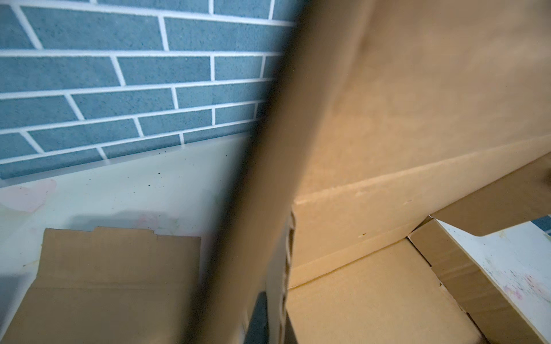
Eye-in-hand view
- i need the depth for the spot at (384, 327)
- 227 mm
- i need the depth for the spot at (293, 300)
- 229 mm
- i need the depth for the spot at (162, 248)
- 206 mm
